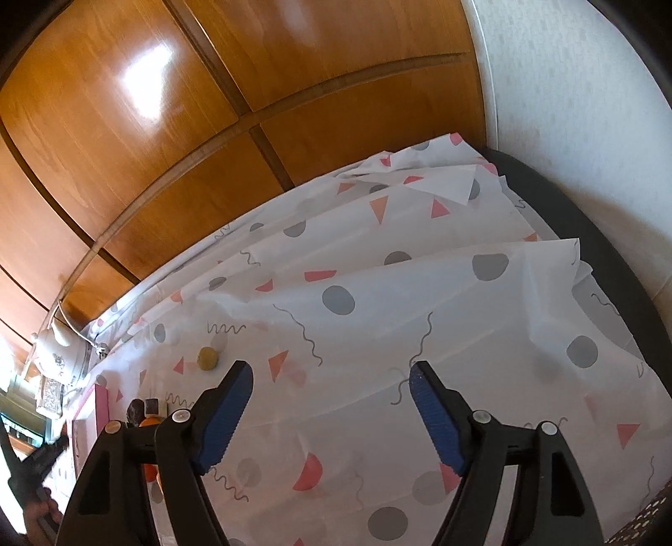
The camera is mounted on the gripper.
camera depth of pixel <406, 440>: 6.6in
deeper of pixel <218, 83> and pixel <361, 432>: Pixel <218, 83>
distance from pixel <396, 232> to pixel <361, 432>: 8.2in
